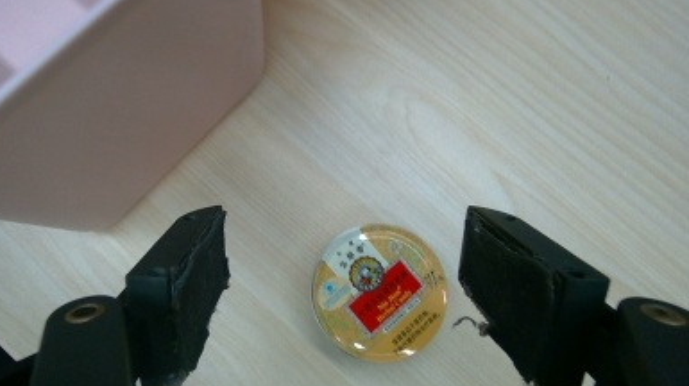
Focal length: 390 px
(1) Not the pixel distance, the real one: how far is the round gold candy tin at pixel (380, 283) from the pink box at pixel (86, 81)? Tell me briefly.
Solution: Just about 0.153 meters.
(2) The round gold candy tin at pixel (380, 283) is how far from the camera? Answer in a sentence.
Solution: I'd estimate 0.198 meters.
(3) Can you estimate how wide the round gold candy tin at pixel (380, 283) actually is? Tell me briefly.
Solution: roughly 0.069 meters
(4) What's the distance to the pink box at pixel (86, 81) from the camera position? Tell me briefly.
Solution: Roughly 0.115 meters from the viewpoint.
